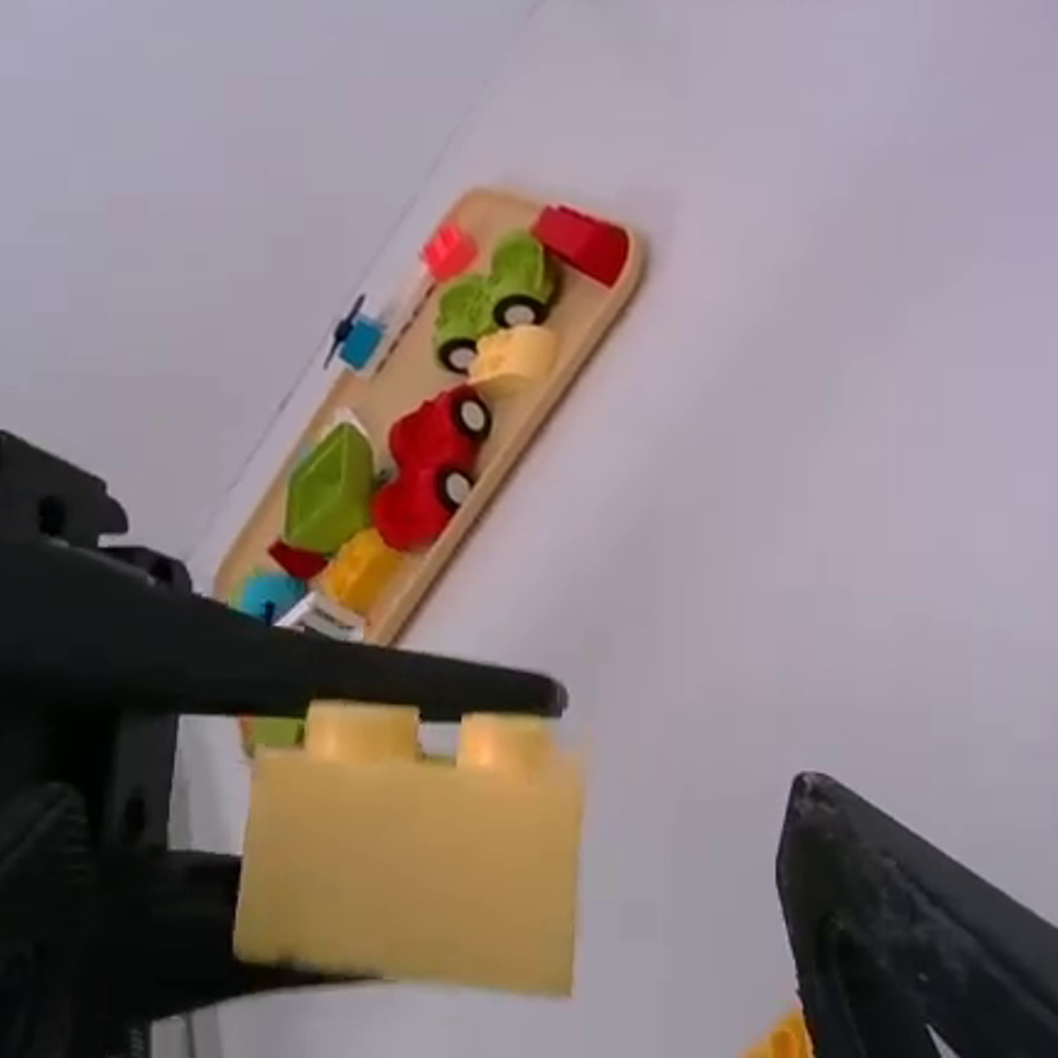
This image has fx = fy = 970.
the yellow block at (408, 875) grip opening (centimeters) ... 2.1
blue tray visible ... No
